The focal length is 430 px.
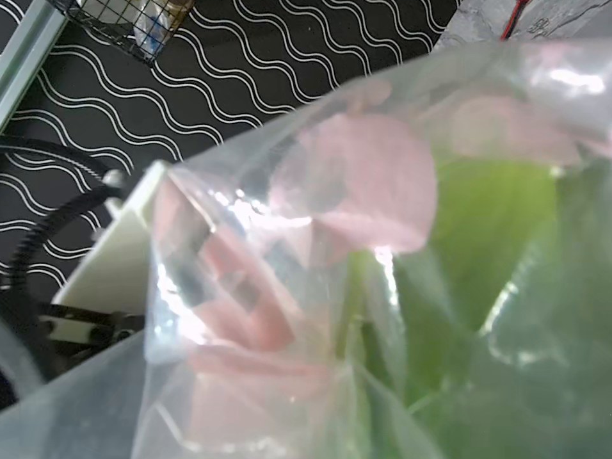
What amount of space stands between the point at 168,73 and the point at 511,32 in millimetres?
415

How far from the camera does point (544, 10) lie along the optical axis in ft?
1.339

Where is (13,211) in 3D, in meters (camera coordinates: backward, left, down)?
(-0.570, 0.340, -0.024)

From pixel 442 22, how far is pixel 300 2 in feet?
0.746

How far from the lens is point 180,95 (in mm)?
567

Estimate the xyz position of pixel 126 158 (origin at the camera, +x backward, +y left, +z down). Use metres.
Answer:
(-0.578, 0.220, -0.087)

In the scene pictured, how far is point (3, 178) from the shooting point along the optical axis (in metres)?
0.553

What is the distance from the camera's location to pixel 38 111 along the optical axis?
532 mm

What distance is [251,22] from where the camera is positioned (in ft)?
1.822

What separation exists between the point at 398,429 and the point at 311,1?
0.572 metres

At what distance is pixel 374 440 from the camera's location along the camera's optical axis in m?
0.088

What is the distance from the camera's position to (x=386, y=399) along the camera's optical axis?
0.336 feet

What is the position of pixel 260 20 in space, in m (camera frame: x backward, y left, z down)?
(-0.556, 0.057, -0.256)

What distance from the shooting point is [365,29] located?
1.959ft

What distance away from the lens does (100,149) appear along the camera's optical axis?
567 millimetres
